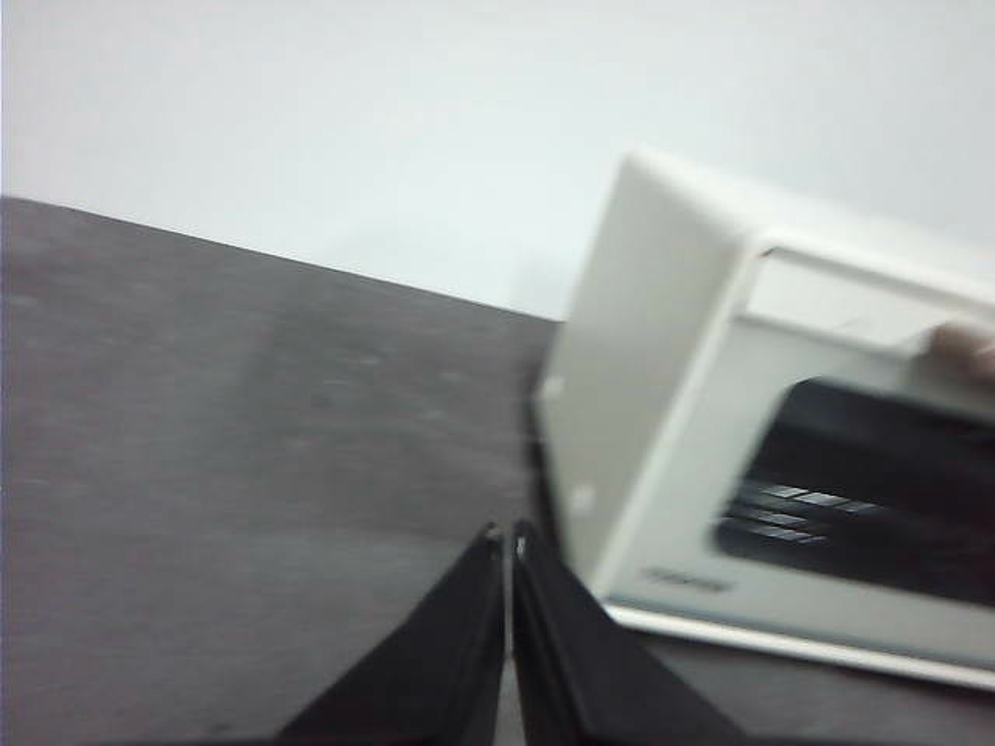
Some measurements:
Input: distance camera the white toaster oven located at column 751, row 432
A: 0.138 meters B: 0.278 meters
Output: B
